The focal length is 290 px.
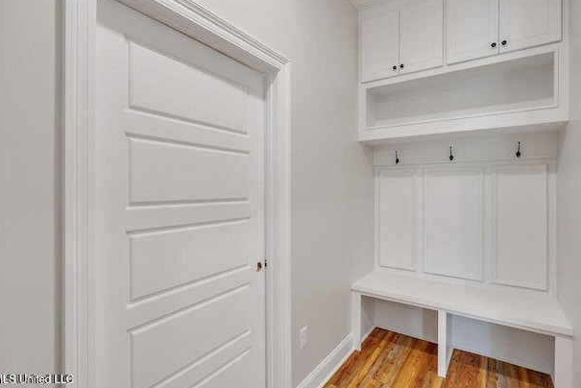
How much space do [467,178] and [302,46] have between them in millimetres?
1649

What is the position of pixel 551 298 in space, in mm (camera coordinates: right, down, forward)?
(1848, 737, 2042)

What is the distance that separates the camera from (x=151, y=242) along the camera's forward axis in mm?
1117

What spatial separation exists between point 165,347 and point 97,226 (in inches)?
22.2

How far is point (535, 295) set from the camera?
209 centimetres

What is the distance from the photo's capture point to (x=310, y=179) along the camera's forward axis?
1.85 meters

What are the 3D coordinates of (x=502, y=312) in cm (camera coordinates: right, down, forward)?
(138, 77, 188)

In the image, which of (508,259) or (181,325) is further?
(508,259)

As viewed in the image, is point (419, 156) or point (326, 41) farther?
point (419, 156)

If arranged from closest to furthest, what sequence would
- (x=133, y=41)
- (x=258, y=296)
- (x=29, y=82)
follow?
(x=29, y=82), (x=133, y=41), (x=258, y=296)

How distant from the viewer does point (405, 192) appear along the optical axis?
102 inches

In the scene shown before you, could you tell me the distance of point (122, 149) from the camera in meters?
1.03

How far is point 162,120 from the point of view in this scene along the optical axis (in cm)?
114

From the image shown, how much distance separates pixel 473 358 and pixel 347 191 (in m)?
1.62

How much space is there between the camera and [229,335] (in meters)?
1.46

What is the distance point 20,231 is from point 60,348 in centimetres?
34

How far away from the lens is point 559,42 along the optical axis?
1.73 m

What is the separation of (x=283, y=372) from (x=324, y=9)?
2309 millimetres

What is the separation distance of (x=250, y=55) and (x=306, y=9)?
0.70m

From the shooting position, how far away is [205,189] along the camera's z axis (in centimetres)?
130

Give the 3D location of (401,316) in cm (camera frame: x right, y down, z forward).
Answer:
(100, 110, 262)

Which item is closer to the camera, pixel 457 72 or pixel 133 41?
pixel 133 41

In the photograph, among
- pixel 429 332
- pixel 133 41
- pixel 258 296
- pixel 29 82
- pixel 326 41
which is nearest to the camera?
pixel 29 82
